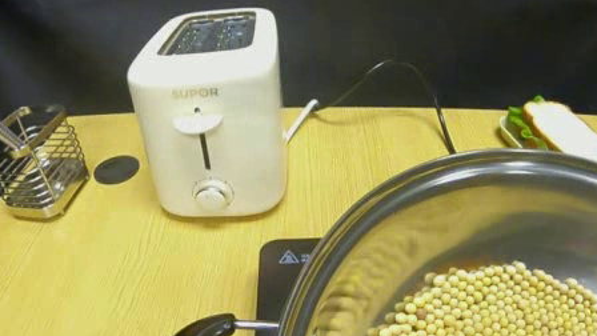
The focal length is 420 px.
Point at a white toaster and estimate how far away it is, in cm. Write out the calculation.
Location: (208, 107)
Edge pixels: (136, 120), (282, 109)
Size in the image = √((282 - 136)² + (120 - 109)²) = 146 px
True size ≈ 11.5 cm
Distance from the camera = focal length × true size / size in the image = 420 × 11.5 / 146 = 33.1 cm
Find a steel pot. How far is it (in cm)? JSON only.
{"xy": [565, 220], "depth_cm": 19.9}
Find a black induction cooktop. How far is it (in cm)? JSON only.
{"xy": [284, 267], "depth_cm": 27.3}
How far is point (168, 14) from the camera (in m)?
0.543
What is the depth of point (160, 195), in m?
0.379
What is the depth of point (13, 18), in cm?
52.9
